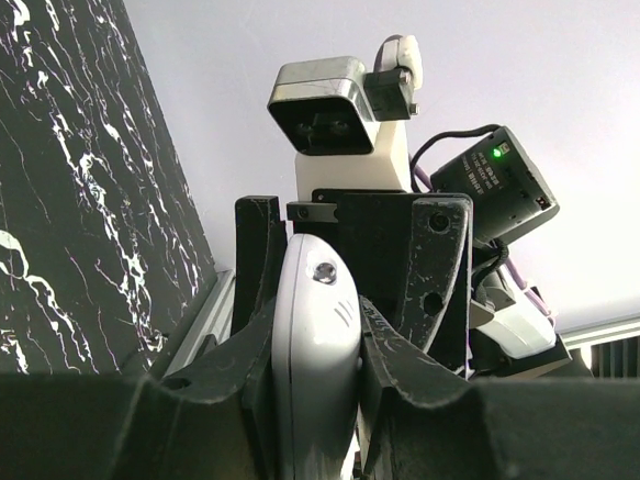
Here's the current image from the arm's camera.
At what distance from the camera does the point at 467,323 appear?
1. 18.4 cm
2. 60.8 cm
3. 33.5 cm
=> 1.
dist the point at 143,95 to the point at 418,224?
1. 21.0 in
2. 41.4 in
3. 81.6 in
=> 1.
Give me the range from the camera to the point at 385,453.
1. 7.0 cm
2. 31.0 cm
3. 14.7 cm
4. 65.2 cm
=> 1.
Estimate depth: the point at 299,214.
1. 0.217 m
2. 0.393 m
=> 1.
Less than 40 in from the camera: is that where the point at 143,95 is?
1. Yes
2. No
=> 1.
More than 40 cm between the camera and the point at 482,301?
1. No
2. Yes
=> 1.
